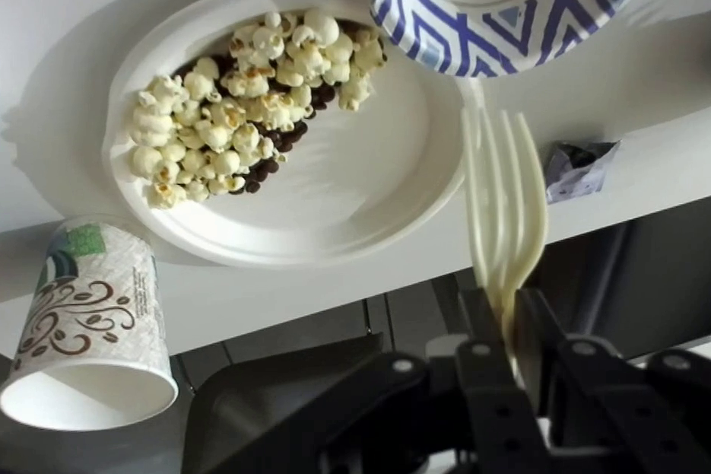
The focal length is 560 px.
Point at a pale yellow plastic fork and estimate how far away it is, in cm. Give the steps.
Location: (510, 202)
Endpoints: (468, 230), (546, 224)
Apparent size = sqrt((546 - 468)**2 + (230 - 224)**2) = 78 px
Actual size ~ 2.4 cm
Depth = focal length * actual size / apparent size = 560 * 2.4 / 78 = 17.2 cm
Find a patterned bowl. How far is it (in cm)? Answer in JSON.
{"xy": [506, 35], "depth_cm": 29.7}
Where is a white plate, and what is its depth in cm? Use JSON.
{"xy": [377, 164], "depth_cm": 38.2}
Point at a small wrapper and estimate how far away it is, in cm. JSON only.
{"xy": [580, 171], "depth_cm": 41.4}
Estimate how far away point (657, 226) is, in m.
1.127
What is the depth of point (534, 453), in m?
0.086
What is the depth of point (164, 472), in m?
2.832
